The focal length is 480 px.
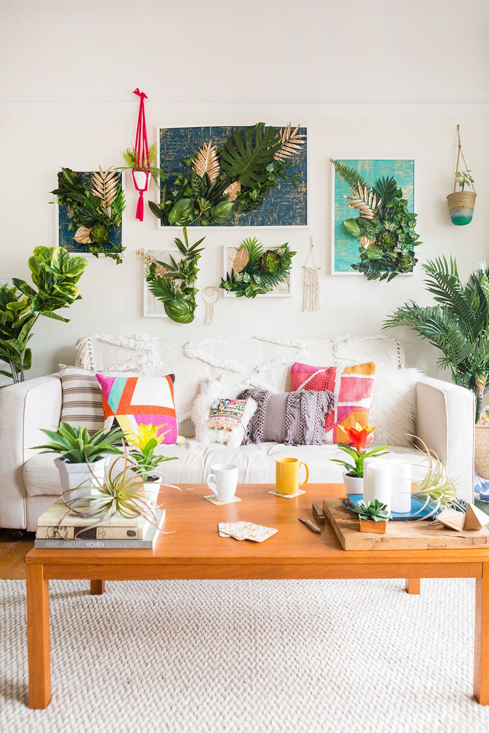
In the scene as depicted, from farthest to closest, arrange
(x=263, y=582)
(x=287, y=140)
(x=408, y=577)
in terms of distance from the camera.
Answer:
(x=287, y=140)
(x=263, y=582)
(x=408, y=577)

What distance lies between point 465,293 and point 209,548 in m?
2.00

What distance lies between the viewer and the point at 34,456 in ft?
6.84

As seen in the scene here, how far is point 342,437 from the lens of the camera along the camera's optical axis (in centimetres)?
229

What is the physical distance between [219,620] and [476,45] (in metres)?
3.39

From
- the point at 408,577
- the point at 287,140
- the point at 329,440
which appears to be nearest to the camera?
the point at 408,577

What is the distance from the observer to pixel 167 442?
2312 mm

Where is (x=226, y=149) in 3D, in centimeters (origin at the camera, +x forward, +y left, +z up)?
(288, 11, 129)

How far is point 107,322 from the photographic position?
300 cm

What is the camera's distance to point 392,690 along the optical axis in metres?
1.20

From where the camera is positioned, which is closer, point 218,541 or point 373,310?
point 218,541

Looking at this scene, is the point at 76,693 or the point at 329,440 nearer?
the point at 76,693

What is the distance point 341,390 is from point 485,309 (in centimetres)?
87

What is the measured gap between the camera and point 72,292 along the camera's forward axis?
2.53 meters

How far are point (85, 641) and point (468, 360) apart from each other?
2.16m

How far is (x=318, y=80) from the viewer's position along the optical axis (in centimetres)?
291

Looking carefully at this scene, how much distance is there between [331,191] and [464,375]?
1.32 meters

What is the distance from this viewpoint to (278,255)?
2.91 meters

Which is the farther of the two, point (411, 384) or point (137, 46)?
point (137, 46)

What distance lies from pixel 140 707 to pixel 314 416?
1.42m

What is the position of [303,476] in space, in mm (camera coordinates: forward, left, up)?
(1931, -236, -438)

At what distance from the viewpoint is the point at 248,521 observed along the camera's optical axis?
4.21ft

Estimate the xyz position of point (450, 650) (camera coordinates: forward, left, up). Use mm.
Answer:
(1362, -578, -800)
